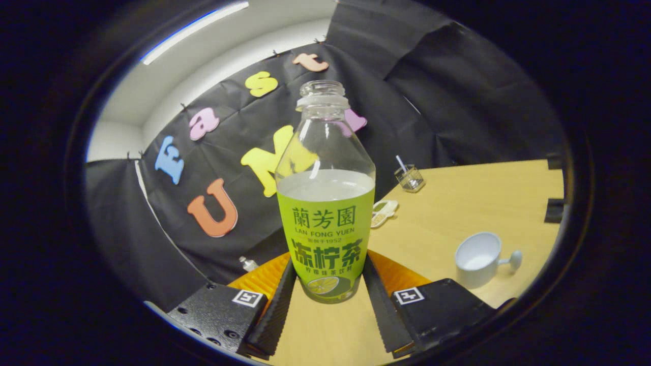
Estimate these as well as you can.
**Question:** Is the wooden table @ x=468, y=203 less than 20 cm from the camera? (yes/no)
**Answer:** no

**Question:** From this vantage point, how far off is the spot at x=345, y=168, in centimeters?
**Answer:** Around 8.5 cm.

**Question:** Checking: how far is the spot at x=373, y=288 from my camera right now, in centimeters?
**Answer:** Estimated at 8.4 cm.

